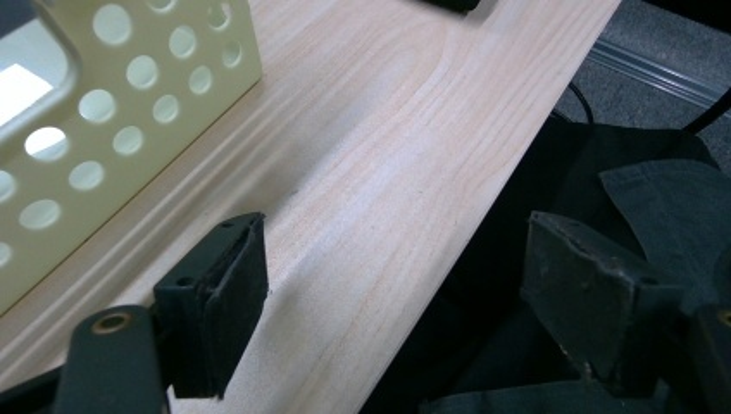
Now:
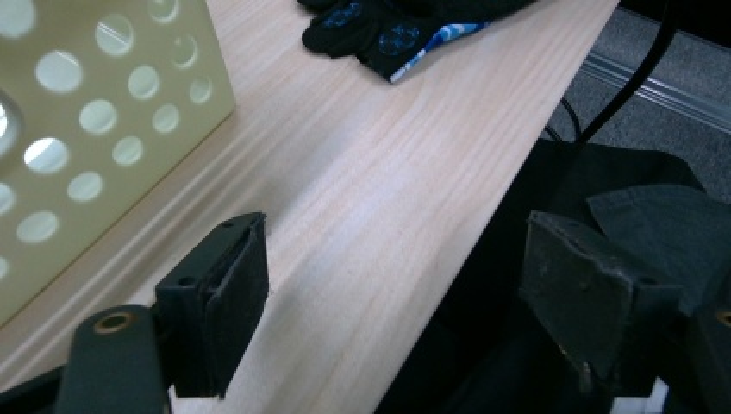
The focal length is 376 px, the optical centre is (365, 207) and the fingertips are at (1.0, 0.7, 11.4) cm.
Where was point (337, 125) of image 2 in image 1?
[360, 92]
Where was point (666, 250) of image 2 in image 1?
[678, 223]
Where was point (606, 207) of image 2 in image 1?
[618, 182]
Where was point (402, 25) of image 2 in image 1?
out of view
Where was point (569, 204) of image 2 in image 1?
[582, 179]
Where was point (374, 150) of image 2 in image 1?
[396, 116]
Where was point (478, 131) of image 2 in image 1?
[495, 100]
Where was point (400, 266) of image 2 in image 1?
[412, 238]
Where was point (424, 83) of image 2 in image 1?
[444, 55]
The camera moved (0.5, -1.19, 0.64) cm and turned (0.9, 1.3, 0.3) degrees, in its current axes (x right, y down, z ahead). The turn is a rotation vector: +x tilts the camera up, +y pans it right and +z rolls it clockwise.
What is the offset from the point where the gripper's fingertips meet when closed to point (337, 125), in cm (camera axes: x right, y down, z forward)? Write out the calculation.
Match in image 1: (360, 92)
Lens distortion: small
With the camera's turn undone = (360, 92) rotated by (-0.9, -1.3, -0.3) degrees = (351, 98)
Parallax in y = 98 − 125 = -27 px
Pixels from centre = 98 − 207 = -109 px
Depth = (focal length × move down − pixels from centre × move ahead) / parallax = (376 × (-1.19) − (-109) × 0.64) / (-27) = (-447.44 − (-69.76)) / (-27) = -377.68 / (-27) = 14.0 cm
Right of the camera = (x − centre x) × depth / focal length = (337 − 365) × 14.0 / 376 = -1.0 cm
Down from the camera = (y − centre y) × depth / focal length = (125 − 207) × 14.0 / 376 = -3.1 cm
Offset = (right, down, depth) − fingertips = (-1.0, -3.1, 14.0) − (1.0, 0.7, 11.4) = (-2.0, -3.8, 2.6) cm
If I closed now, would that point be between the fingertips? no
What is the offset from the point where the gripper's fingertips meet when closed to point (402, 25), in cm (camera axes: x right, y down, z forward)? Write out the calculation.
Match in image 1: out of view, so can't triangulate
Estimated depth ≈ 15.8 cm
Right of the camera = (x − centre x) × depth / focal length = (402 − 365) × 15.8 / 376 = 1.6 cm
Down from the camera = (y − centre y) × depth / focal length = (25 − 207) × 15.8 / 376 = -7.6 cm
Offset = (right, down, depth) − fingertips = (1.6, -7.6, 15.8) − (1.0, 0.7, 11.4) = (0.6, -8.3, 4.4) cm
If I closed now, would that point be between the fingertips? no
